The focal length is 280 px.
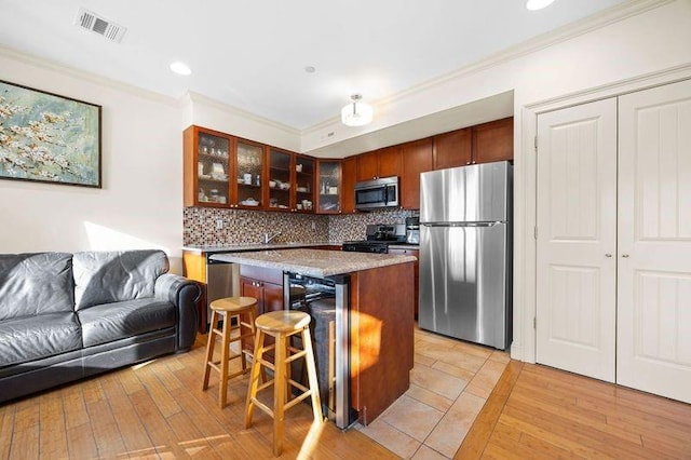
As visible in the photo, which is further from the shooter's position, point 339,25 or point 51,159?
point 51,159

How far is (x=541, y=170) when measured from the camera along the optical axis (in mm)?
2277

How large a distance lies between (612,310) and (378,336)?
1768 mm

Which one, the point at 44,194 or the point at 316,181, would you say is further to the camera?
the point at 316,181

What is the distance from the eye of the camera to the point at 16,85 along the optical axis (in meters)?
2.37

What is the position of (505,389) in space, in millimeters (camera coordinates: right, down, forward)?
(1113, 1106, 1935)

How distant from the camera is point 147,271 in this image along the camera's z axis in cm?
277

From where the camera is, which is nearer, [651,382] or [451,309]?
[651,382]

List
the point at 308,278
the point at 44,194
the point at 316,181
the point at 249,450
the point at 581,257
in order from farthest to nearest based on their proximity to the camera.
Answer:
the point at 316,181 > the point at 44,194 > the point at 581,257 > the point at 308,278 > the point at 249,450

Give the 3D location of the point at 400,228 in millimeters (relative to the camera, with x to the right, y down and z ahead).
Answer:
(759, -23, 3877)

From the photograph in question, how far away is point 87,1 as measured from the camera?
1.87 meters

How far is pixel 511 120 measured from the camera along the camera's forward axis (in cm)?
286

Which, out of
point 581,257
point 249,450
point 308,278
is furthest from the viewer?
point 581,257

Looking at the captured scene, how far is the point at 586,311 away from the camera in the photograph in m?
2.11

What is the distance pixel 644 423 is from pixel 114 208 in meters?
4.49

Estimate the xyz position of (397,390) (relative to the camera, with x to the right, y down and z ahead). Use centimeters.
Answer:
(34, 105, 183)

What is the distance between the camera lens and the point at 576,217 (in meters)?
2.14

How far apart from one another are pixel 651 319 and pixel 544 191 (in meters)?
1.09

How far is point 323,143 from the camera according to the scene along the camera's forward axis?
402 cm

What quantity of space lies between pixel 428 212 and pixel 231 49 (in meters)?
2.38

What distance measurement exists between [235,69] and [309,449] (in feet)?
10.1

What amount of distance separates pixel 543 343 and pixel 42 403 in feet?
11.7

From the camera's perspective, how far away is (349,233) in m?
4.76
